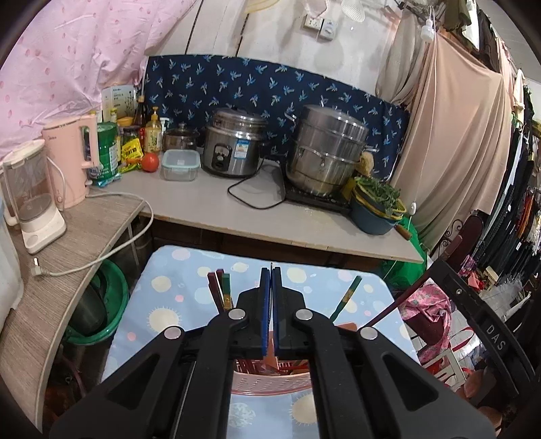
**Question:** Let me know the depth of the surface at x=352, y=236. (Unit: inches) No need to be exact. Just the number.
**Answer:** 28

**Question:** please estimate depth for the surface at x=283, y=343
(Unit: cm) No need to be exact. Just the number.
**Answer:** 7

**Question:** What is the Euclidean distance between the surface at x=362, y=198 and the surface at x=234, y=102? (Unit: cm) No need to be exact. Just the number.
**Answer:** 74

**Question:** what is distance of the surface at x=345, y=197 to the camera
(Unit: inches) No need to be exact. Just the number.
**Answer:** 33

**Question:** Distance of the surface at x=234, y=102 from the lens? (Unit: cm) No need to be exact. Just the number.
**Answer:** 89

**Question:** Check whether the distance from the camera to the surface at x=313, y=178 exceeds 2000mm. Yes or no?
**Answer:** No.

